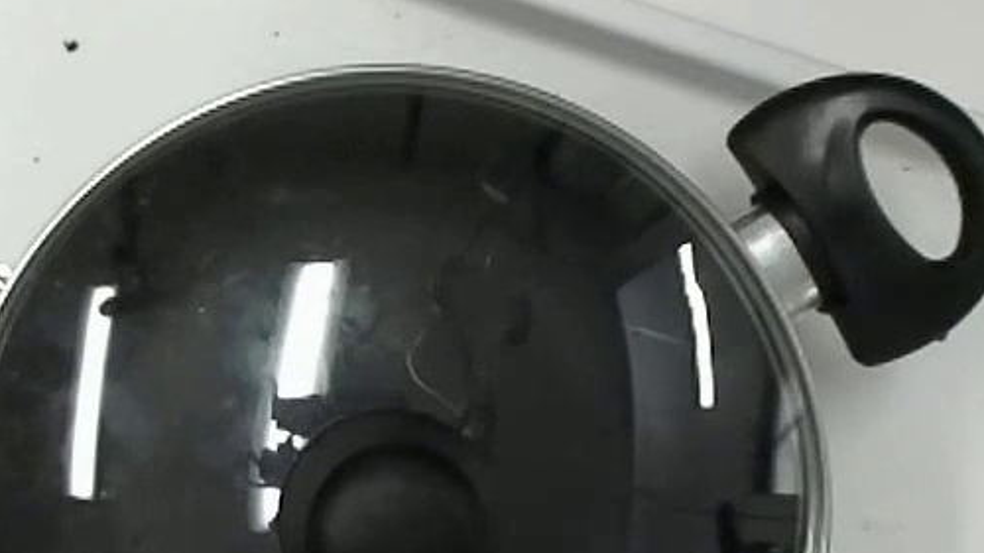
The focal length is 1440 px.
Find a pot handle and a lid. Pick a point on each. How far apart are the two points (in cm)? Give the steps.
Pot handle: at (859, 221), depth ≈ 40.0 cm
Lid: at (536, 321), depth ≈ 46.5 cm
Difference across the image ≈ 8.1 cm
Depth difference = 46.5 − 40.0 = 6.5 cm
Distance = √(difference across the image² + depth difference²) = √(8.1² + 6.5²) = 10.4 cm
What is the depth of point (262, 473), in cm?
47.6
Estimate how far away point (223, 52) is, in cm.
51.2
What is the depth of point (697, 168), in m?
0.508
